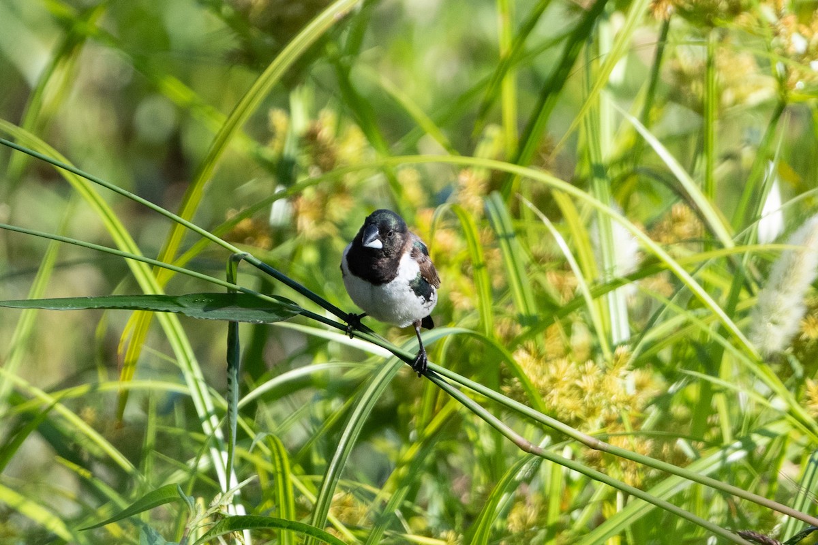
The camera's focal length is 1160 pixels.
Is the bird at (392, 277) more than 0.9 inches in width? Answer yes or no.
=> Yes
